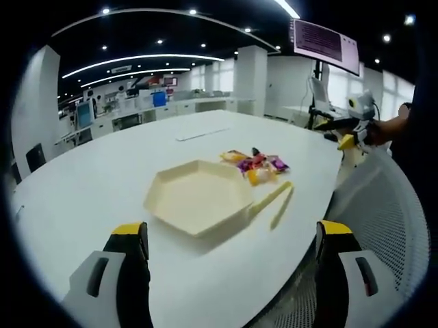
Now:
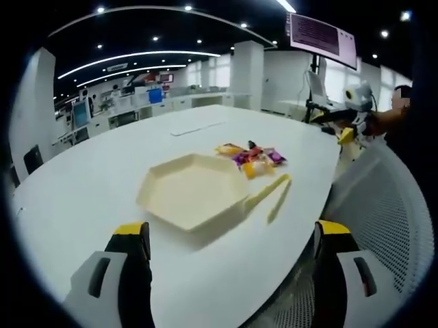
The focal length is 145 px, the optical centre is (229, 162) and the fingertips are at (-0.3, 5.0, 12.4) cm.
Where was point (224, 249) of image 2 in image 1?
[229, 254]
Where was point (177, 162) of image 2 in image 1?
[183, 167]
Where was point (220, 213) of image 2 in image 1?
[226, 219]
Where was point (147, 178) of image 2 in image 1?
[154, 183]
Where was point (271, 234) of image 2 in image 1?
[273, 241]
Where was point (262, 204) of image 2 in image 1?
[265, 211]
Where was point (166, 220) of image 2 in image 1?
[173, 224]
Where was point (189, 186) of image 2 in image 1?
[195, 192]
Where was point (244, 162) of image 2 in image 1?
[248, 170]
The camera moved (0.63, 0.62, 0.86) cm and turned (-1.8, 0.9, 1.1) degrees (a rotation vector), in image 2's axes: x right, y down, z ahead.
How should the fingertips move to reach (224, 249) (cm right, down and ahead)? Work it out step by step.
In image 1: (229, 254)
Lens distortion: too large to triangulate
Estimated depth ≈ 18.1 cm
Right of the camera ≈ -0.6 cm
Down from the camera ≈ 12.5 cm
From the fingertips = (right, down, depth) - fingertips = (-0.6, 12.5, 18.1) - (-0.3, 5.0, 12.4) = (-0.3, 7.5, 5.7) cm
Would closing now pinch that exact spot? no
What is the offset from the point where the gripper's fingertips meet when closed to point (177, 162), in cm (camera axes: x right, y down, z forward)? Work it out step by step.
In image 1: (183, 167)
Lens distortion: small
Corrected for the turn = (183, 167) rotated by (1.8, -0.9, -1.1) degrees = (181, 163)
Shift in x = 181 - 177 = 4 px, too small to triangulate
Estimated depth ≈ 35.3 cm
Right of the camera ≈ -13.1 cm
Down from the camera ≈ -0.1 cm
From the fingertips = (right, down, depth) - fingertips = (-13.1, -0.1, 35.3) - (-0.3, 5.0, 12.4) = (-12.8, -5.1, 22.9) cm
Would closing now pinch that exact spot? no
